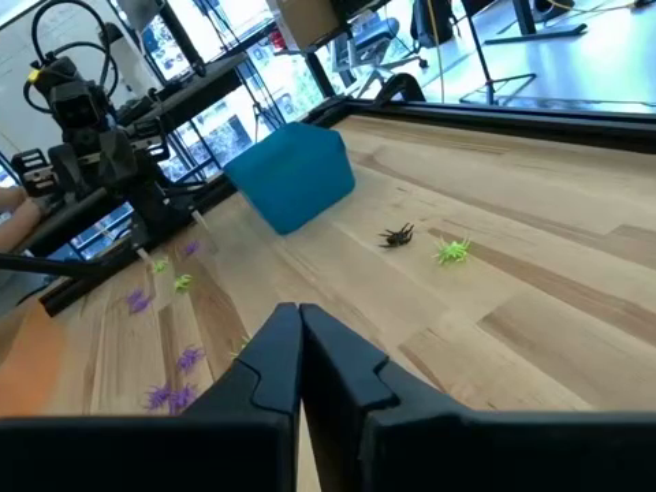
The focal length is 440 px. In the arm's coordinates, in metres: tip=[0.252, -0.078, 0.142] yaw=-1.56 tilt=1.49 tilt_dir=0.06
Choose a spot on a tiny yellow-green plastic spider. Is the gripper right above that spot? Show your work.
Tiny yellow-green plastic spider: at (451, 252)
Going straight down, the gripper lands: below the picture
Gap right in the picture ≈ 0.073 m
Gap up in the picture ≈ 0.216 m
Picture right, in the arm's axes = (cos(yaw), sin(yaw)) = (cos(-1.56), sin(-1.56)) = (0.011, -1.000)
Picture up, in the arm's axes = (-sin(yaw), cos(yaw)) = (1.000, 0.011)
Move = gap right * picture right + gap up * picture up = 0.073 * (0.011, -1.000) + 0.216 * (1.000, 0.011) = (0.217, -0.071) m
New position = tip + move = (0.252, -0.078) + (0.217, -0.071) = (0.469, -0.149) m
Length of the move = sqrt(0.217^2 + (-0.071)^2) = 0.228 m
Lined up (within 0.02 m)? 0.228 >= 0.02, so no
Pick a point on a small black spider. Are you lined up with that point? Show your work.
Small black spider: at (397, 239)
Going straight down, the gripper lands: below the picture
Gap right in the picture ≈ 0.043 m
Gap up in the picture ≈ 0.267 m
Picture right, in the arm's axes = (cos(yaw), sin(yaw)) = (cos(-1.56), sin(-1.56)) = (0.011, -1.000)
Picture up, in the arm's axes = (-sin(yaw), cos(yaw)) = (1.000, 0.011)
Move = gap right * picture right + gap up * picture up = 0.043 * (0.011, -1.000) + 0.267 * (1.000, 0.011) = (0.267, -0.040) m
New position = tip + move = (0.252, -0.078) + (0.267, -0.040) = (0.519, -0.118) m
Length of the move = sqrt(0.267^2 + (-0.040)^2) = 0.270 m
Lined up (within 0.02 m)? 0.270 >= 0.02, so no
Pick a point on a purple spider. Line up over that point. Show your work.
Purple spider: at (193, 354)
Going straight down, the gripper lands: below the picture
Gap right in the picture ≈ -0.173 m
Gap up in the picture ≈ 0.244 m
Picture right, in the arm's axes = (cos(yaw), sin(yaw)) = (cos(-1.56), sin(-1.56)) = (0.011, -1.000)
Picture up, in the arm's axes = (-sin(yaw), cos(yaw)) = (1.000, 0.011)
Move = gap right * picture right + gap up * picture up = -0.173 * (0.011, -1.000) + 0.244 * (1.000, 0.011) = (0.242, 0.176) m
New position = tip + move = (0.252, -0.078) + (0.242, 0.176) = (0.494, 0.098) m
Length of the move = sqrt(0.242^2 + 0.176^2) = 0.299 m
Lined up to begin with (within 0.02 m)? 0.299 >= 0.02, so no
